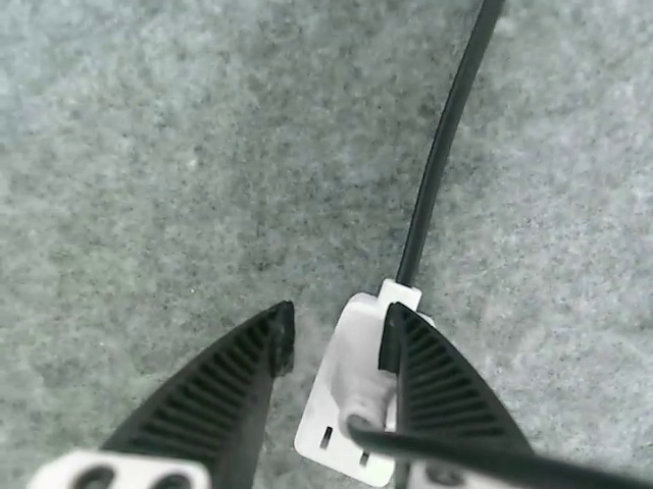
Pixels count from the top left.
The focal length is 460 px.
Question: Can you tell how far the spot at pixel x=90, y=392 is from the camera (centimetres)? Number only.
Answer: 15.1

Question: distance from camera to the spot at pixel x=548, y=362 (centimetres)? Number only.
Answer: 15.6

Question: Give the depth of the spot at pixel x=267, y=23 relative to the camera. Report lengths in centimetres. Number only.
Answer: 12.9

Question: Say the depth of the spot at pixel x=156, y=116. Report lengths in centimetres. Number only.
Answer: 13.3

Question: Looking at this photo, what's the depth of the spot at pixel x=523, y=187 (centimetres)? Number only.
Answer: 14.4

